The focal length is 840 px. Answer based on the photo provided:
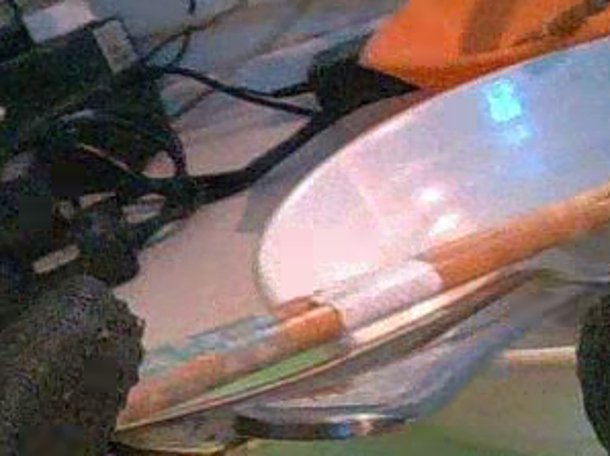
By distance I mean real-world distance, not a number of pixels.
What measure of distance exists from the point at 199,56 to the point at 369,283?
493 millimetres

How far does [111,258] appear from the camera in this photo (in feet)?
1.362

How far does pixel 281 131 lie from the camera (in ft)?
1.771

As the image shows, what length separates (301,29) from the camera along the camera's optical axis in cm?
58.9

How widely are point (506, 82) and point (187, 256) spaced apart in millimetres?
214

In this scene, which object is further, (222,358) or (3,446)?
(222,358)

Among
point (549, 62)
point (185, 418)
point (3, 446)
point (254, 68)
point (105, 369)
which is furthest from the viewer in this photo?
point (254, 68)

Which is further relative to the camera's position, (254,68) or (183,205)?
(254,68)

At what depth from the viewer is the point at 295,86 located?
57.4cm

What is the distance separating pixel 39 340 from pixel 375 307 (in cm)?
8.1

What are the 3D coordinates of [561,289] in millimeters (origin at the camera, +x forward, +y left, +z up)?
(169, -52, -13)

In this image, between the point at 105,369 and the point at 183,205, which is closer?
the point at 105,369

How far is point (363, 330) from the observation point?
15.1 cm

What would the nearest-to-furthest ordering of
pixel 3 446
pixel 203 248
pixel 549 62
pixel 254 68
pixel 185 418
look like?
pixel 3 446 < pixel 185 418 < pixel 549 62 < pixel 203 248 < pixel 254 68

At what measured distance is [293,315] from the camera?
0.481ft

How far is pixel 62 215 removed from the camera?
41.9 cm

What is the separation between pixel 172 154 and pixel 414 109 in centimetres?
23.9

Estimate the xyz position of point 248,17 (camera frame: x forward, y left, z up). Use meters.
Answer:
(0.598, 0.041, 0.150)

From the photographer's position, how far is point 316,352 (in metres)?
0.148

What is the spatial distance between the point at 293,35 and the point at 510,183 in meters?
0.376

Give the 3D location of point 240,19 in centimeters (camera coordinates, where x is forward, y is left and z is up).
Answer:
(60.1, 4.7, 15.0)

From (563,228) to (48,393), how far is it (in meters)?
0.145

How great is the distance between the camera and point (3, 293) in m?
0.410
